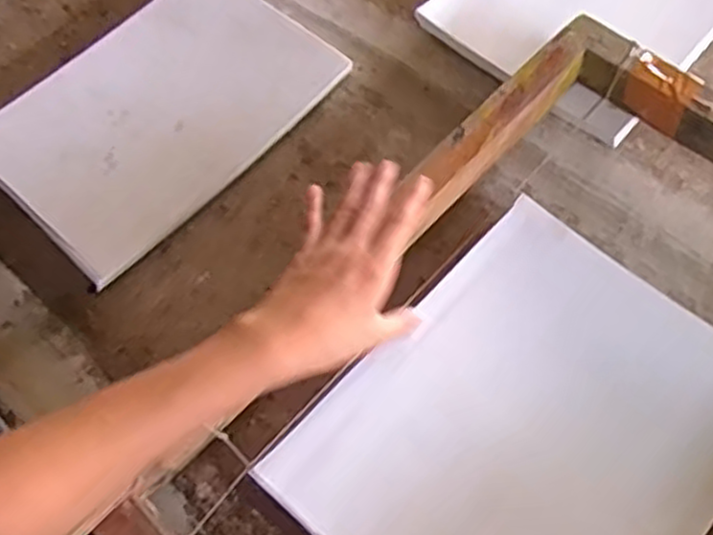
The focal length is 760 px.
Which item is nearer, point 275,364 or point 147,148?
point 275,364

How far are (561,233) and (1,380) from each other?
413mm

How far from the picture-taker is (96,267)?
0.564 metres

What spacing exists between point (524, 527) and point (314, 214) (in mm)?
240

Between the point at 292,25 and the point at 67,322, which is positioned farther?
the point at 292,25

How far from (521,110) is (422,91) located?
0.347ft

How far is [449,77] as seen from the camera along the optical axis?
641 millimetres

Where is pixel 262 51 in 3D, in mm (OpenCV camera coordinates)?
(-81, -185, 644)

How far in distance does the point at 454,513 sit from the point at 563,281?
0.554 ft

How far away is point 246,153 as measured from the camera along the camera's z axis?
610mm

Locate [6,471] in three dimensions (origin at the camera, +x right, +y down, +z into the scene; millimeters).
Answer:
(-170, 99, 377)

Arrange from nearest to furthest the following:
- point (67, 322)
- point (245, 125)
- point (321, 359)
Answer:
point (321, 359), point (67, 322), point (245, 125)

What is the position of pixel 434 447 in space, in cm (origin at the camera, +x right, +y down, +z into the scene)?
(5.0, 11.5, 49.3)

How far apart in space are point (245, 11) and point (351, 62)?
106mm

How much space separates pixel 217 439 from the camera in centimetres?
50.6

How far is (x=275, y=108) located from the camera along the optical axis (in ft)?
2.037

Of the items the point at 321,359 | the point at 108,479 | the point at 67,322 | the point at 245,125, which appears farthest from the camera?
the point at 245,125

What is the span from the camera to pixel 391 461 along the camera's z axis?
19.33 inches

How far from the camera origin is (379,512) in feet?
1.581

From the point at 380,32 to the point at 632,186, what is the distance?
260 mm

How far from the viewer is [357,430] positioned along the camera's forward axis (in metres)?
0.496

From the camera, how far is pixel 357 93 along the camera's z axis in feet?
2.084

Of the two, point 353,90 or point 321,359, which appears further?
point 353,90
